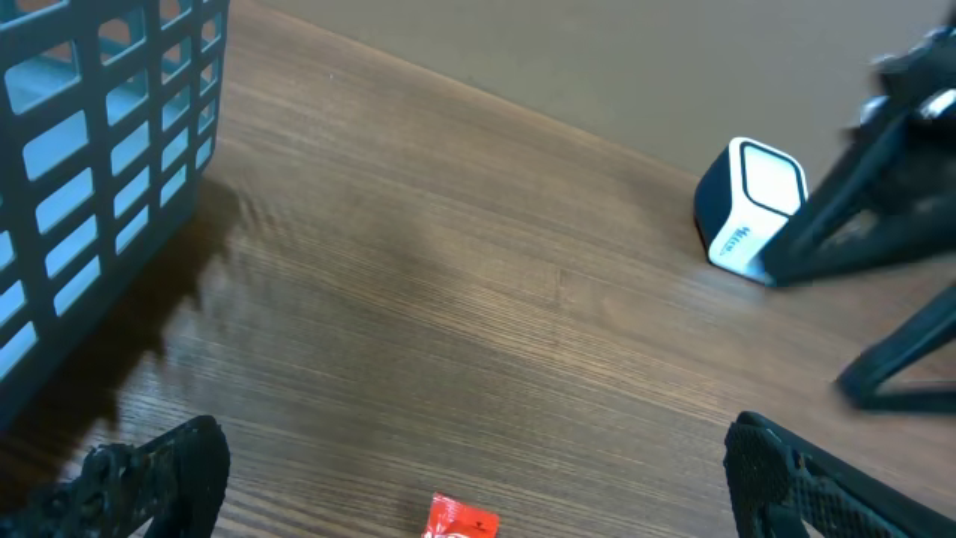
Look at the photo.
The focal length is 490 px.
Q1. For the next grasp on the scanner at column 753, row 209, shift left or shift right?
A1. Confirmed: right.

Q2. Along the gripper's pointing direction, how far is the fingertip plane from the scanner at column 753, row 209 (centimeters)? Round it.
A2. 35 cm more.

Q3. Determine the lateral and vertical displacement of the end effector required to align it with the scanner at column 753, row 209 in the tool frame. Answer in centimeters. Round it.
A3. Go 25 cm right and 7 cm down.

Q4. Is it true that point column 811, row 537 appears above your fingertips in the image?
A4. No.

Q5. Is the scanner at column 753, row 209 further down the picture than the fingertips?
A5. No.

